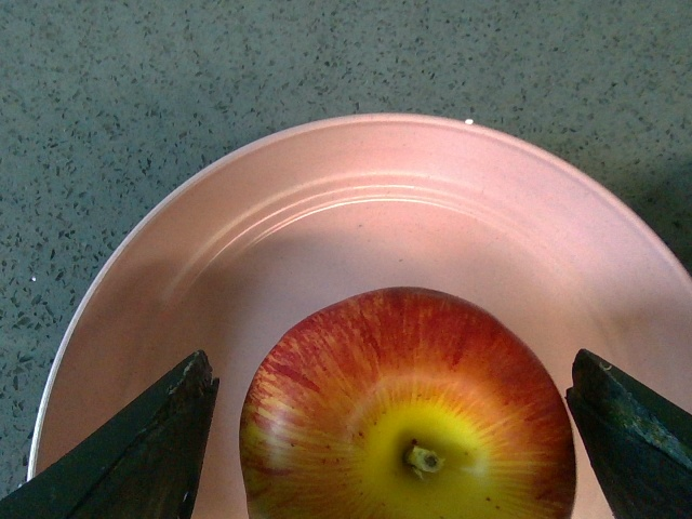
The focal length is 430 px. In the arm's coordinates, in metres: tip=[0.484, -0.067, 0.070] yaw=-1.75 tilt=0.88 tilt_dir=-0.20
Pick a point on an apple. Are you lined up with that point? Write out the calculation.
Apple: at (408, 410)
Going straight down, the gripper lands at: (383, 356)
Error right in the picture ≈ 0.002 m
Error up in the picture ≈ -0.013 m
Picture right, in the arm's axes = (cos(yaw), sin(yaw)) = (cos(-1.75), sin(-1.75)) = (-0.178, -0.984)
Picture up, in the arm's axes = (-sin(yaw), cos(yaw)) = (0.984, -0.178)
Move = error right × picture right + error up × picture up = 0.002 × (-0.178, -0.984) + (-0.013) × (0.984, -0.178) = (-0.013, 0.000) m
Goal = tip + move = (0.484, -0.067) + (-0.013, 0.000) = (0.471, -0.067) m
Distance to move = √((-0.013)² + 0.000²) = 0.013 m
Lined up (within 0.02 m)? 0.013 < 0.02, so yes
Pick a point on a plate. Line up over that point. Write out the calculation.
Plate: at (357, 146)
Going straight down, the gripper lands at: (383, 356)
Error right in the picture ≈ -0.005 m
Error up in the picture ≈ 0.076 m
Picture right, in the arm's axes = (cos(yaw), sin(yaw)) = (cos(-1.75), sin(-1.75)) = (-0.178, -0.984)
Picture up, in the arm's axes = (-sin(yaw), cos(yaw)) = (0.984, -0.178)
Move = error right × picture right + error up × picture up = -0.005 × (-0.178, -0.984) + 0.076 × (0.984, -0.178) = (0.076, -0.009) m
Goal = tip + move = (0.484, -0.067) + (0.076, -0.009) = (0.560, -0.076) m
Distance to move = √(0.076² + (-0.009)²) = 0.077 m
Already lined up (within 0.02 m)? 0.077 ≥ 0.02, so no
